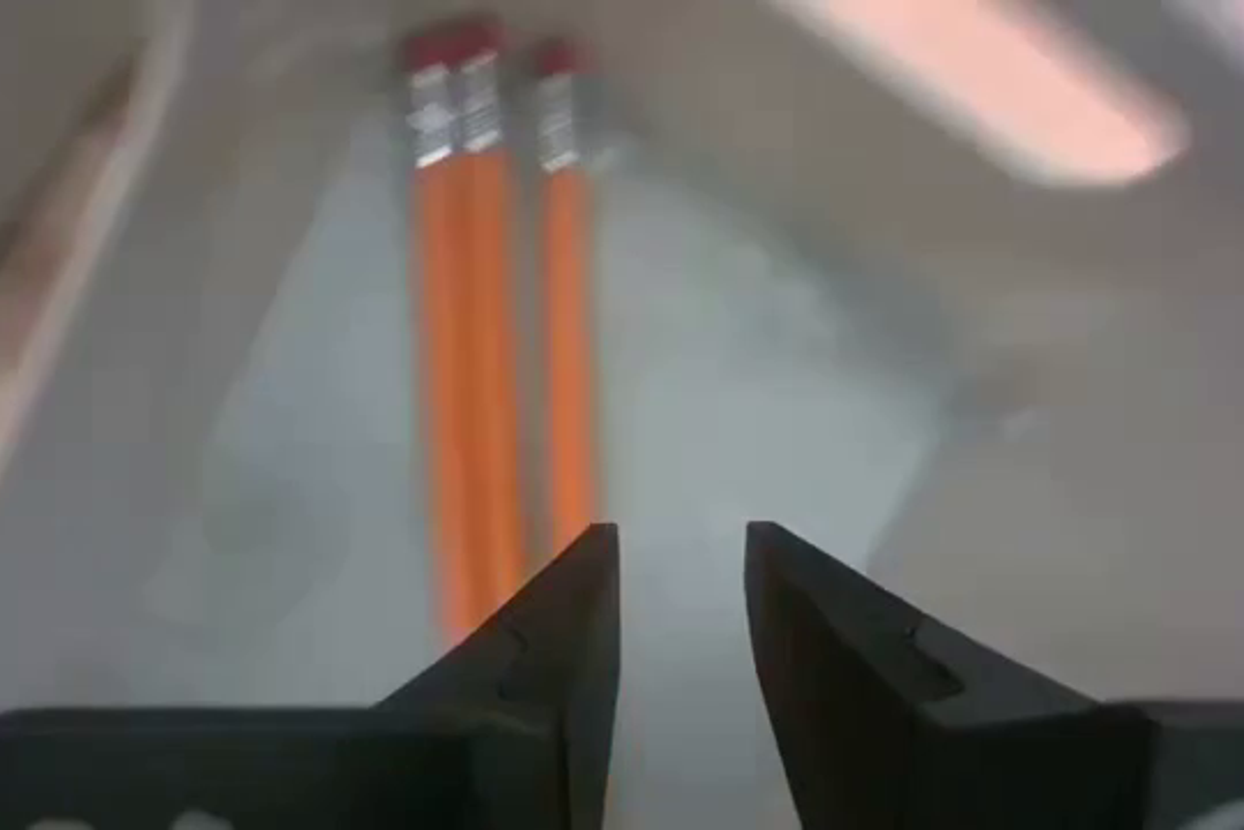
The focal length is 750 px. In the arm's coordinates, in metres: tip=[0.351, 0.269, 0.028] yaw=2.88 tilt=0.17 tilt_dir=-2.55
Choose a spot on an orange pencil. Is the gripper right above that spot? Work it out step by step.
Orange pencil: pixel (565, 183)
Where the gripper would land: (643, 469)
Error right in the picture ≈ -0.014 m
Error up in the picture ≈ 0.054 m
Picture right, in the arm's axes = (cos(yaw), sin(yaw)) = (cos(2.88), sin(2.88)) = (-0.966, 0.259)
Picture up, in the arm's axes = (-sin(yaw), cos(yaw)) = (-0.259, -0.966)
Move = error right × picture right + error up × picture up = -0.014 × (-0.966, 0.259) + 0.054 × (-0.259, -0.966) = (0.000, -0.056) m
New position = tip + move = (0.351, 0.269) + (0.000, -0.056) = (0.351, 0.213) m
Length of the move = √(0.000² + (-0.056)²) = 0.056 m
Lined up (within 0.02 m)? 0.056 ≥ 0.02, so no
